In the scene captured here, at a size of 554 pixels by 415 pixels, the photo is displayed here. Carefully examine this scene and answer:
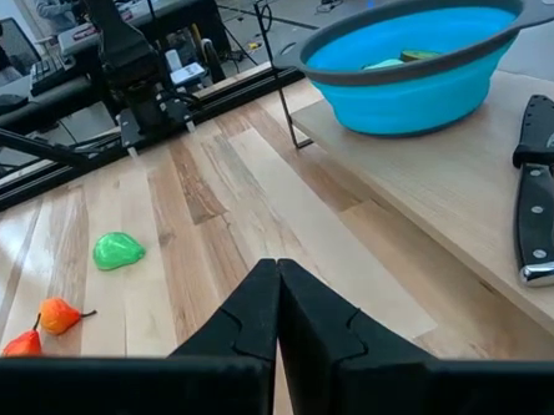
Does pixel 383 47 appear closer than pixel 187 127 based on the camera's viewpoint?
Yes

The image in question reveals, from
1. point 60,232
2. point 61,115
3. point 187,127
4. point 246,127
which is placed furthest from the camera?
point 61,115

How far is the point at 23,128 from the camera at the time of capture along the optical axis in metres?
0.943

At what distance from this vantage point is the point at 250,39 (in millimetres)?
3458

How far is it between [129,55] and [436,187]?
0.485 metres

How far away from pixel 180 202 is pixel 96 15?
316 millimetres

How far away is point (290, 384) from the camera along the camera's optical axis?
8.8 centimetres

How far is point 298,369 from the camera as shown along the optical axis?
8.0 cm

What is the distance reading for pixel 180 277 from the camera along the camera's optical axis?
15.23 inches

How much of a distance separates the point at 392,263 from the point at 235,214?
18.2 cm

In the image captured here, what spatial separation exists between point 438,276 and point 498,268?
2.61 inches

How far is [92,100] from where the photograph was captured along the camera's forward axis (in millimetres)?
1016

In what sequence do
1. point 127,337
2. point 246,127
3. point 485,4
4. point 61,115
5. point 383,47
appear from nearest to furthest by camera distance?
1. point 127,337
2. point 485,4
3. point 383,47
4. point 246,127
5. point 61,115

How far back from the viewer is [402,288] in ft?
1.017

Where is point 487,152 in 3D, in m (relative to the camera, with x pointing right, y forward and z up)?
(0.162, 0.331, 0.043)

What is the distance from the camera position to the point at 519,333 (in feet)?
0.857

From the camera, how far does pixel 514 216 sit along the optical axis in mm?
264

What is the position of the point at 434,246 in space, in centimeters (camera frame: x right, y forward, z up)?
(12.4, 33.4, -3.1)

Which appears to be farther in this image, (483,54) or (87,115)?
(87,115)

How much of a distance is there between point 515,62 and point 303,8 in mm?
2980

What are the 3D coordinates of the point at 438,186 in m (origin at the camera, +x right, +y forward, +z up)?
(0.120, 0.317, 0.016)

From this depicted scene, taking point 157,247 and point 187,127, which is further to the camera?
point 187,127

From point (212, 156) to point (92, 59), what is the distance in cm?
63.9
